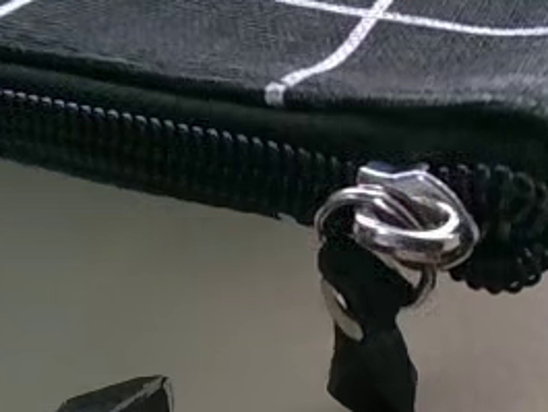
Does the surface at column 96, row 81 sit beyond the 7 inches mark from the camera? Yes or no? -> No.
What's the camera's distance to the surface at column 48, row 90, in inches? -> About 4.1 inches.
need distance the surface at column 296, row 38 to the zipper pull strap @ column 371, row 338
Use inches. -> About 1.5 inches.
